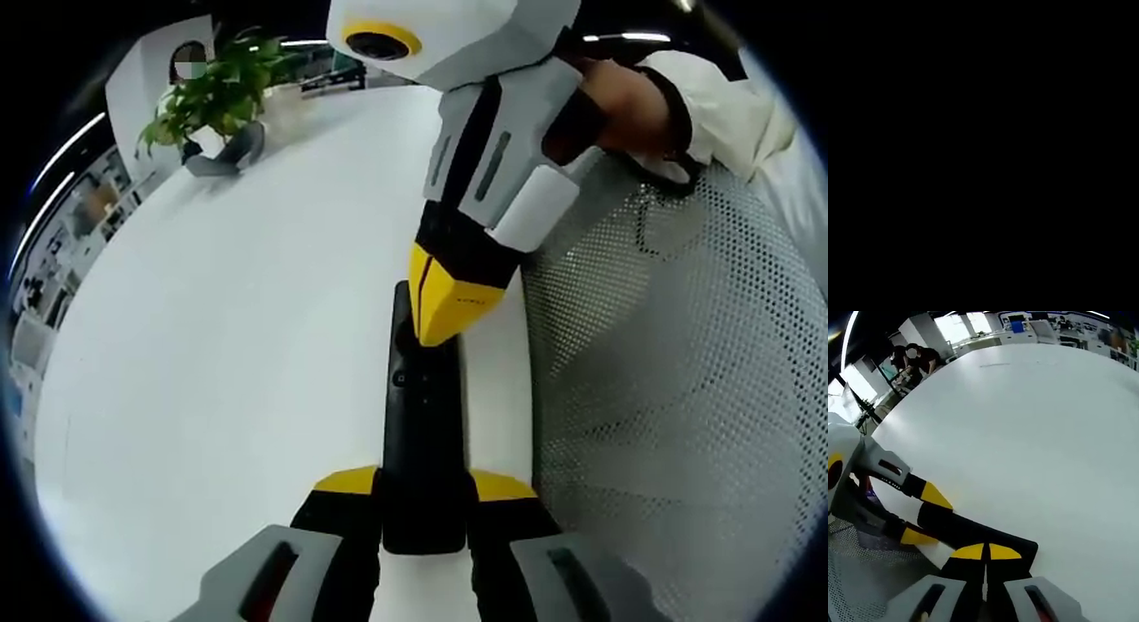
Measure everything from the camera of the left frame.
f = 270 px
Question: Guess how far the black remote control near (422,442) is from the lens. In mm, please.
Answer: Depth: 124 millimetres.

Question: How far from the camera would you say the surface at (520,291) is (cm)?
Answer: Roughly 18.6 centimetres.

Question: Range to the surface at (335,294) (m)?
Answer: It's 0.187 metres away.

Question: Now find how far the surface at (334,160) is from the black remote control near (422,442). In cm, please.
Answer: Straight line: 39.4 centimetres.

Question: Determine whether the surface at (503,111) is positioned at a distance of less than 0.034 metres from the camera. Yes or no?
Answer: no

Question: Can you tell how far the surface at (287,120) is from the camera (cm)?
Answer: Around 38.5 centimetres.

